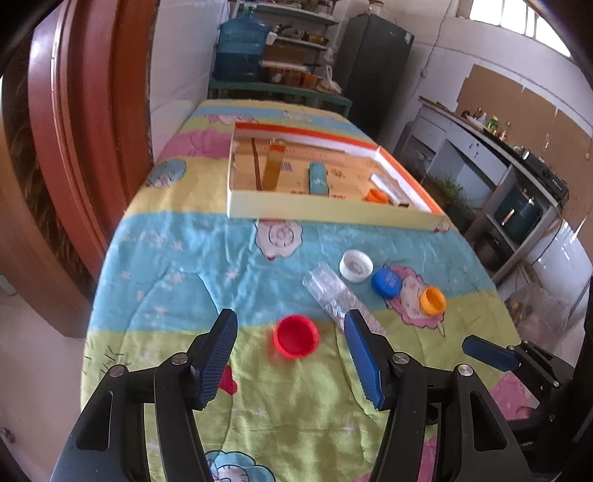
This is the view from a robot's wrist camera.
the red cap seen at (296, 336) range from camera: 154mm.
the white cap seen at (355, 265) range from camera: 212mm.
the shallow cardboard tray seen at (333, 213) range from camera: 245mm.
the blue cap seen at (386, 282) range from camera: 197mm.
the orange cap seen at (432, 301) range from camera: 205mm.
the spot at (407, 297) range from camera: 206mm.
the spot at (236, 236) farther than the spot at (224, 328) by: 110mm.
point-to-point distance the shallow cardboard tray seen at (333, 213)–the blue cap seen at (386, 282): 95mm.
